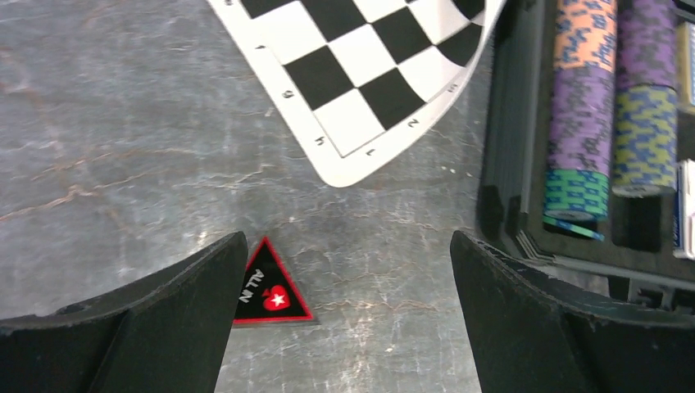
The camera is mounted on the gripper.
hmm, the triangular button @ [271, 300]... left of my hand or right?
The answer is left.
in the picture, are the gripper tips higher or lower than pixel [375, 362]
The gripper tips are higher in the picture.
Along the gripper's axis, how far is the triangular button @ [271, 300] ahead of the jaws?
About 0.7 cm along the axis.
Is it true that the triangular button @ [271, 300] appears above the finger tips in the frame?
No.
